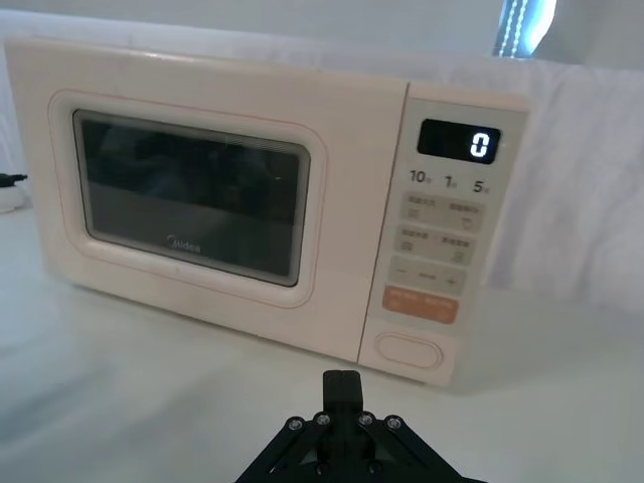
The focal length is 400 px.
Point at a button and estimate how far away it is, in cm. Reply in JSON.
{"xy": [404, 349], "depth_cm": 33.9}
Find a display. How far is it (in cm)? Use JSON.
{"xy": [446, 140], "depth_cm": 27.1}
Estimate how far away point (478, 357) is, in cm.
41.0
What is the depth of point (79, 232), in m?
0.390
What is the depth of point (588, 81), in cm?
51.5
